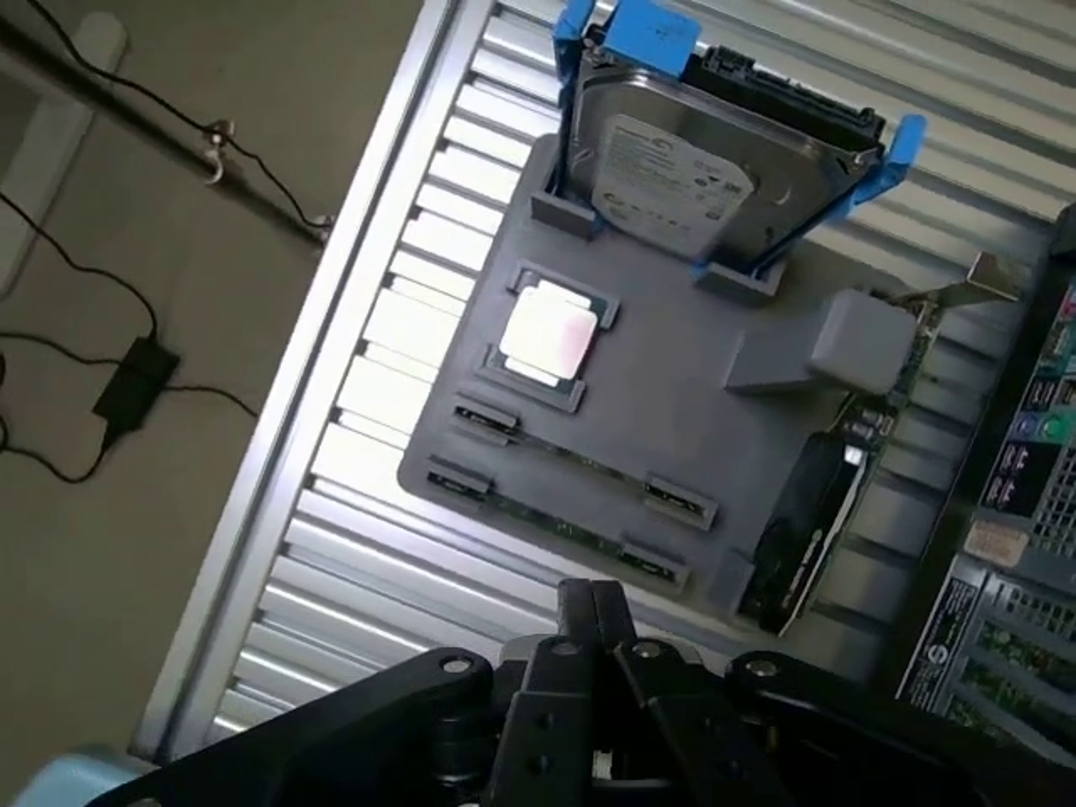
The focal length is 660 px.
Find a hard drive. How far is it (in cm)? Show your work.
Pixel: (715, 163)
Edges: (575, 98), (831, 207)
Span in the image = √((831 − 575)² + (207 − 98)²) = 278 px
Physical span ≈ 9.9 cm
Distance = focal length × physical span ÷ span in the image = 660 × 9.9 ÷ 278 = 23.5 cm
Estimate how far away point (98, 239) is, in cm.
123.2
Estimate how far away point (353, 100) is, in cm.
122.2
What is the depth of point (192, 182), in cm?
122.7
